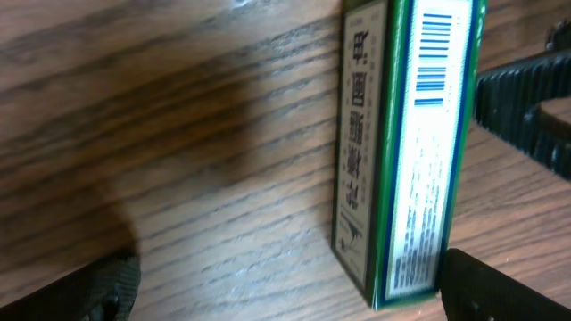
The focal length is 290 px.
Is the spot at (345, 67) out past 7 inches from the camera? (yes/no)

No

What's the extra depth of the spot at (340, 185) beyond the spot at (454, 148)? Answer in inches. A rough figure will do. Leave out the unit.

1

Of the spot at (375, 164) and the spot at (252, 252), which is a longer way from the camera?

spot at (252, 252)

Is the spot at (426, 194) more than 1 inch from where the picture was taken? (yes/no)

Yes

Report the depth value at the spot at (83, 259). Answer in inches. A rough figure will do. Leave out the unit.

4

